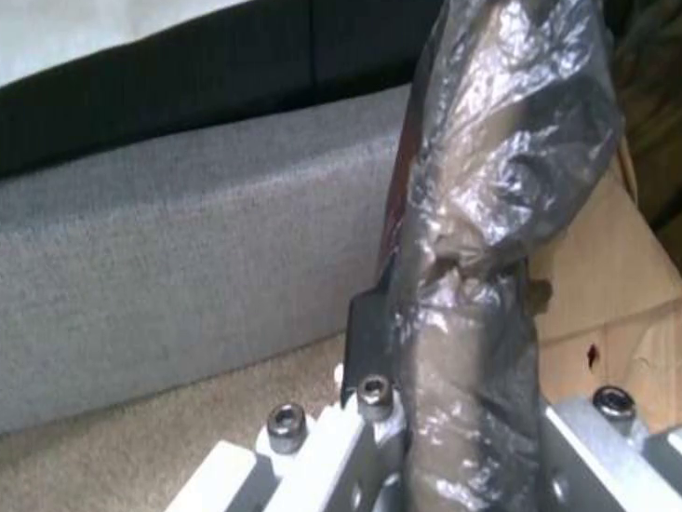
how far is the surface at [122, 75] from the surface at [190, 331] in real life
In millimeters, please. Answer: 159 mm
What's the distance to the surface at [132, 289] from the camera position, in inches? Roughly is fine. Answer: 13 in
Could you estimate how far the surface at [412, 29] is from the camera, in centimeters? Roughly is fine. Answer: 33 cm
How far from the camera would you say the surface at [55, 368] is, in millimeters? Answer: 362 mm
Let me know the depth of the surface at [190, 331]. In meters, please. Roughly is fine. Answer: 0.38 m
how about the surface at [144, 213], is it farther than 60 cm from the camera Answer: no
